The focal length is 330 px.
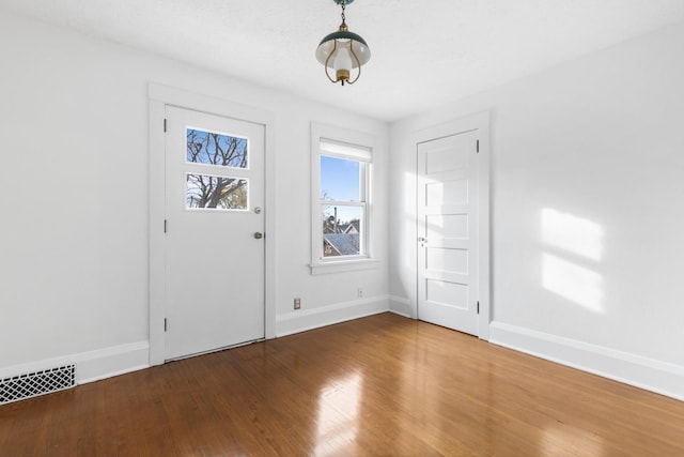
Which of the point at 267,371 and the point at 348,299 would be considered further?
the point at 348,299

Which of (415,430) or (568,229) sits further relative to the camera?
(568,229)

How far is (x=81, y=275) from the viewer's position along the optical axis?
2381 millimetres

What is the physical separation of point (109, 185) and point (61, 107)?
0.59 metres

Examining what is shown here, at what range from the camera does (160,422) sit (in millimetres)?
1907

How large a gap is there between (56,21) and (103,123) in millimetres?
687

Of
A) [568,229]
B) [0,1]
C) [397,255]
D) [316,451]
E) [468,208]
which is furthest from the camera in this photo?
[397,255]

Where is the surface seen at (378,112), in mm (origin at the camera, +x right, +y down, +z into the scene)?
(449, -1404, 4012)

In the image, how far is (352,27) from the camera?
90.0 inches

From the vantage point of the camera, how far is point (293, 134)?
349 centimetres

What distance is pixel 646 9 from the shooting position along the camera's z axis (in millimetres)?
2092

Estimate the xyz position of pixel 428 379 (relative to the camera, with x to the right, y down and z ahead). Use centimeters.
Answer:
(64, 112, 245)

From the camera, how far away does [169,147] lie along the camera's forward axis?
275 centimetres

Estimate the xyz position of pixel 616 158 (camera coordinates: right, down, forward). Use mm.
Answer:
(2074, -526, 2494)

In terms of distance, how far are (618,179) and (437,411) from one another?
2.16 meters

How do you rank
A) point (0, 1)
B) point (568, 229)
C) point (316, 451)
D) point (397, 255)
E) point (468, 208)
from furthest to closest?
point (397, 255) → point (468, 208) → point (568, 229) → point (0, 1) → point (316, 451)

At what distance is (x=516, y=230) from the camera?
3090 millimetres

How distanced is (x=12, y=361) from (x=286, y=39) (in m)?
2.87

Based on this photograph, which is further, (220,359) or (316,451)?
(220,359)

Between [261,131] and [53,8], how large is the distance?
1611 mm

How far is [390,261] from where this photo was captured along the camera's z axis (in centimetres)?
437

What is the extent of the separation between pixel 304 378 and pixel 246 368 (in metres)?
0.50

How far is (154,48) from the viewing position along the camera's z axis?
2592 millimetres
